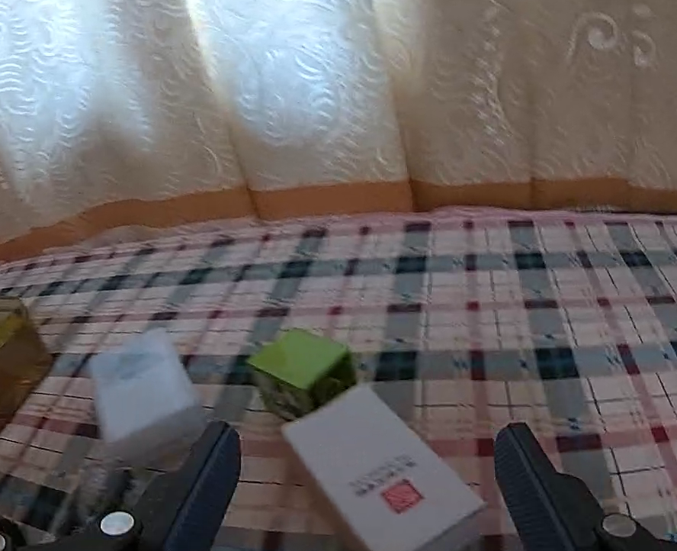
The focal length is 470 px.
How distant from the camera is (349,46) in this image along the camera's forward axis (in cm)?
32.7

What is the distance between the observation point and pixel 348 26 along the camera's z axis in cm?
31.8

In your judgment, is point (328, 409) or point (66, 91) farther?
point (66, 91)

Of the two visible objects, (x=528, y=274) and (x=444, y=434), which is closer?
(x=444, y=434)

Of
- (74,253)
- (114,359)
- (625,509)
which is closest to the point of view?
(625,509)

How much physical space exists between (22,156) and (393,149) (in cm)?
38.7

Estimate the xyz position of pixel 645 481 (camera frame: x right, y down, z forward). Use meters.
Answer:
(0.126, 0.083, 0.149)

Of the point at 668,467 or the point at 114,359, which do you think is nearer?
the point at 668,467

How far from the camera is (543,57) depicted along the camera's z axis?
31.1 cm

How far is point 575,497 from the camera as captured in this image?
0.242ft

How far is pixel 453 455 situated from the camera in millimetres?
183

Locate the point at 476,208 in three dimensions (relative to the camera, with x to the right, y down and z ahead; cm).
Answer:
(11.6, -5.8, 38.5)

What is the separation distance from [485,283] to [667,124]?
23.2cm

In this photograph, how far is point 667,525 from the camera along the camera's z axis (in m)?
0.128

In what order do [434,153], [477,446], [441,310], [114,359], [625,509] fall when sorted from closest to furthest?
[625,509] → [477,446] → [114,359] → [441,310] → [434,153]

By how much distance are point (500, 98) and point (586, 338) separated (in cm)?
20.7

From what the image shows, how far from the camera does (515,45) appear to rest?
0.311m

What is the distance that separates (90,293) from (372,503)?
0.329m

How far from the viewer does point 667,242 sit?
0.304 m

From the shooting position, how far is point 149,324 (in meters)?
0.310

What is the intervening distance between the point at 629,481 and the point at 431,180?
294 mm

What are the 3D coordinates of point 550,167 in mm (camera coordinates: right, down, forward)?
(178, -94, 363)
